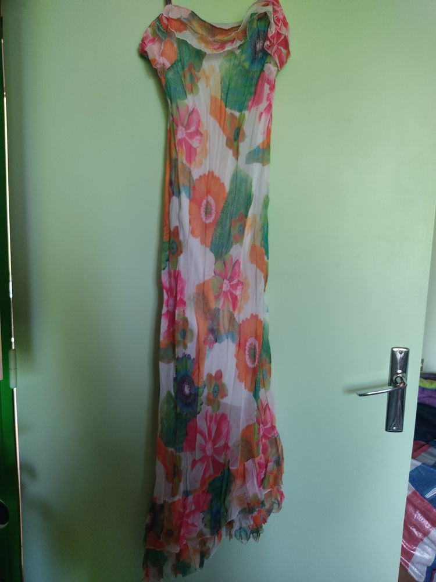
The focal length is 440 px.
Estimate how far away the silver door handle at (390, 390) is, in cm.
91.3
